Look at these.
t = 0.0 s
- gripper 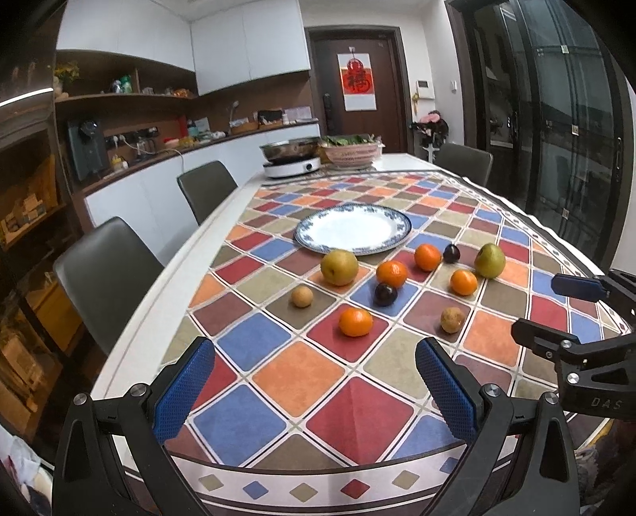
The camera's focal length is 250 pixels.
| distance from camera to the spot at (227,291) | 0.35 meters |
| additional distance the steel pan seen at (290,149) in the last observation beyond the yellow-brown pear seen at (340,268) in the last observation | 0.58 meters |
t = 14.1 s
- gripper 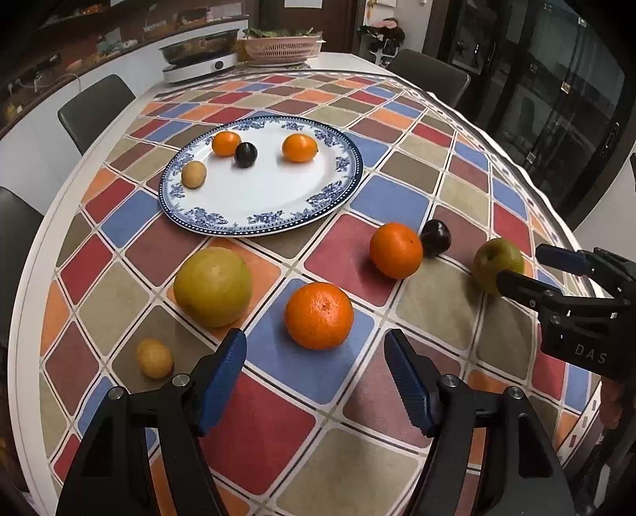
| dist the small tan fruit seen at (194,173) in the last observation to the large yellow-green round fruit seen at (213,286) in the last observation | 0.15 meters |
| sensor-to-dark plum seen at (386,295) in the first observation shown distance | 0.27 meters |
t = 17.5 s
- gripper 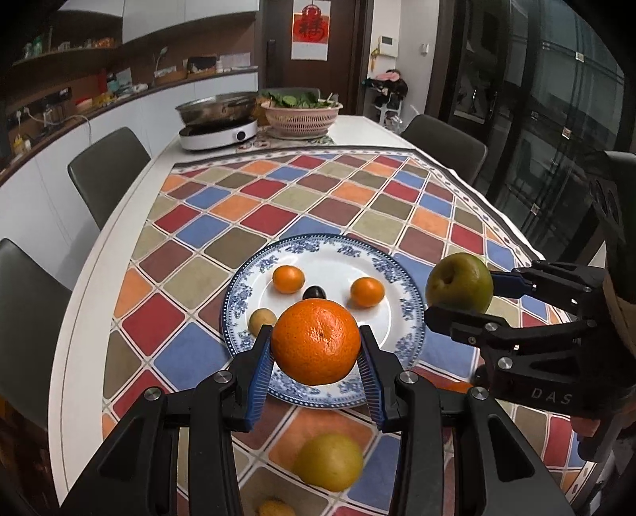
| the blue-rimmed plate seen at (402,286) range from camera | 0.28 meters |
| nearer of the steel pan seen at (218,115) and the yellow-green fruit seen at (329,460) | the yellow-green fruit |
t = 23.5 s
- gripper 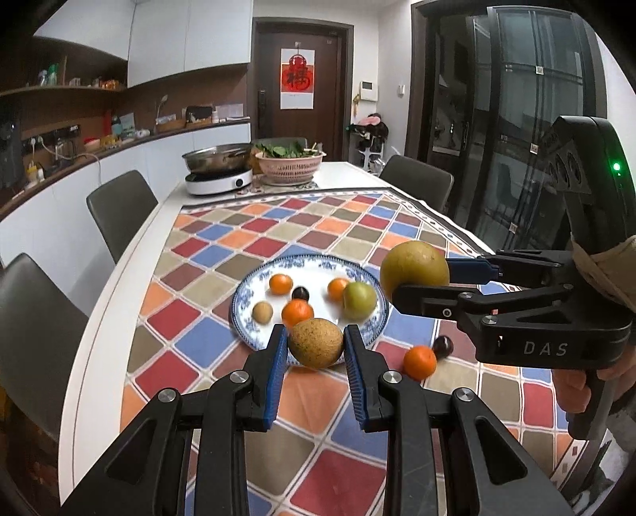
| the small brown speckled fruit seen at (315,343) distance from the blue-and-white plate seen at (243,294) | 0.26 meters |
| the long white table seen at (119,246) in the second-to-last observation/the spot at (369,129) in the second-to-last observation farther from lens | the spot at (369,129) in the second-to-last observation |
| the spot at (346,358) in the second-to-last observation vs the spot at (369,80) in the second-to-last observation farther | the spot at (369,80) in the second-to-last observation |
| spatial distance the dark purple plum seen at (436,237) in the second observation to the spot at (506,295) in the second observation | 0.07 meters |
